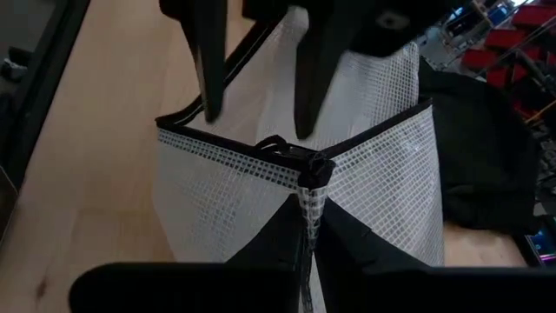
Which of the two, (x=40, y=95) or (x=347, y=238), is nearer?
(x=347, y=238)

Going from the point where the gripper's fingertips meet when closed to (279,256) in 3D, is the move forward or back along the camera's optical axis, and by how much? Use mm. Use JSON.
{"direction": "back", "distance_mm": 48}

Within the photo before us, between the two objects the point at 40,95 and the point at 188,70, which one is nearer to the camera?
the point at 40,95

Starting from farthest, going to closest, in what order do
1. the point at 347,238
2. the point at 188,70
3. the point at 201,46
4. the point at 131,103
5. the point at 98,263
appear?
the point at 188,70
the point at 131,103
the point at 98,263
the point at 201,46
the point at 347,238

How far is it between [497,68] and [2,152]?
12.206 ft

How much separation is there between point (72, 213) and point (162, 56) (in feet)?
0.574

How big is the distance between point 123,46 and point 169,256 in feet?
0.659

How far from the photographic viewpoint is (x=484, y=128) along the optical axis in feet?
1.678

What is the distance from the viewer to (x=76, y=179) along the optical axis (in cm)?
19.2

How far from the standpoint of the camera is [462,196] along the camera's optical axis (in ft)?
1.367

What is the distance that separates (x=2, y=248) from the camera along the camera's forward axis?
157 millimetres

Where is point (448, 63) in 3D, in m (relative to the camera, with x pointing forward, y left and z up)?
(3.538, -2.126, 1.186)

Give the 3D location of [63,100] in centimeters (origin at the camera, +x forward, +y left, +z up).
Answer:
(21.3, 16.5, 4.4)

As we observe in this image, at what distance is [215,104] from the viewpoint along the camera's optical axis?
0.377 ft

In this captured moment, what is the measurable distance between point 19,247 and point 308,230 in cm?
17.7

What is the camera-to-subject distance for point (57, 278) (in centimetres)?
16.3

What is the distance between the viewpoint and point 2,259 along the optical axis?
0.507 ft

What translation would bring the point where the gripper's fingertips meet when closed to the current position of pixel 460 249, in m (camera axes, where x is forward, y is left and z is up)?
(0.311, -0.260, -0.118)

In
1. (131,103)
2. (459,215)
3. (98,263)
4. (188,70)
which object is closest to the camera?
(98,263)

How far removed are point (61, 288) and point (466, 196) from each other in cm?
48.3

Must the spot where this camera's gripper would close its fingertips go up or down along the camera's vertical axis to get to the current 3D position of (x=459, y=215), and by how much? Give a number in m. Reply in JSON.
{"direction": "down", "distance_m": 0.066}

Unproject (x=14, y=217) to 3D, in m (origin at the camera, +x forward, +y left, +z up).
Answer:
(0.165, 0.157, -0.035)

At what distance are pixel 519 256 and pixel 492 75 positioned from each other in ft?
10.258

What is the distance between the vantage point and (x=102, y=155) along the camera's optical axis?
0.209 m

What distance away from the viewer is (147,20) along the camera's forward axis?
0.982 ft

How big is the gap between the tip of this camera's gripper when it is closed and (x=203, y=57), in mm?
72

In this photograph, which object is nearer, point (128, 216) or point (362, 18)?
point (362, 18)
